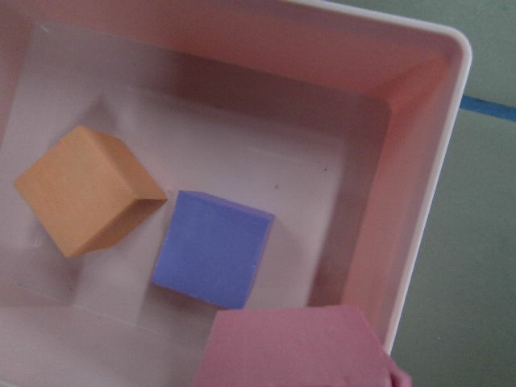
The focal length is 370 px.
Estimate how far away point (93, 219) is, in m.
0.239
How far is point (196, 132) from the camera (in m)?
0.295
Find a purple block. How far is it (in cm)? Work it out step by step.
Location: (214, 243)
Edges: (196, 298), (227, 201)
Size in the image = sqrt((227 - 196)^2 + (298 - 201)^2) = 102 px
Real size: about 6.3 cm
Distance = focal length * real size / size in the image = 370 * 6.3 / 102 = 22.9 cm
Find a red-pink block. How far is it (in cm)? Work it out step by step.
Location: (303, 347)
Edges: (207, 346), (380, 346)
Size in the image = 380 - 207 = 173 px
Real size: about 5.9 cm
Distance = focal length * real size / size in the image = 370 * 5.9 / 173 = 12.6 cm
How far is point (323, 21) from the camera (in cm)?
19.9
